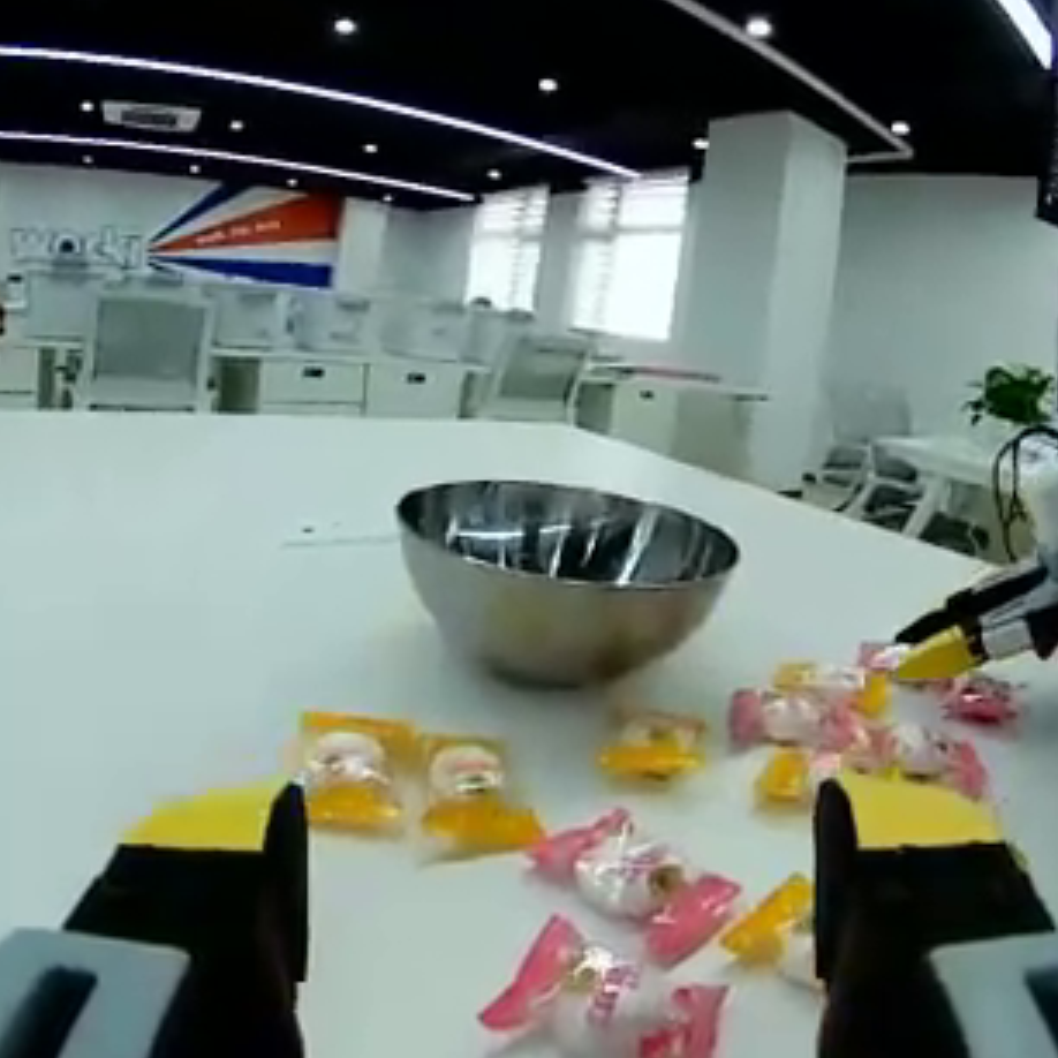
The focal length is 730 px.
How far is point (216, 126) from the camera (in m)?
5.603
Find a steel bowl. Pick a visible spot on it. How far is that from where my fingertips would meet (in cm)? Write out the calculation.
Where the fingertips would meet: pixel (546, 722), depth ≈ 12.4 cm
Steel bowl: pixel (565, 586), depth ≈ 32.6 cm
Forward = object depth - fingertip depth = 32.6 - 12.4 = 20.2 cm
Right of the fingertips ≈ 0.4 cm
Down from the fingertips ≈ 1.5 cm
Total distance = √(forward² + right² + down²) = √(20.2² + 0.4² + 1.5²) = 20.3 cm
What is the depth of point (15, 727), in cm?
24.8
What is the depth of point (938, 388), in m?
4.552
